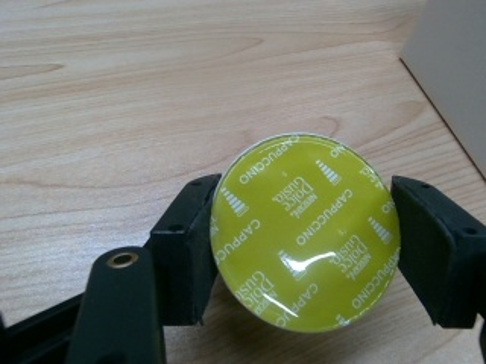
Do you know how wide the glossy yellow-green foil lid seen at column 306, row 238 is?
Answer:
~4.5 centimetres
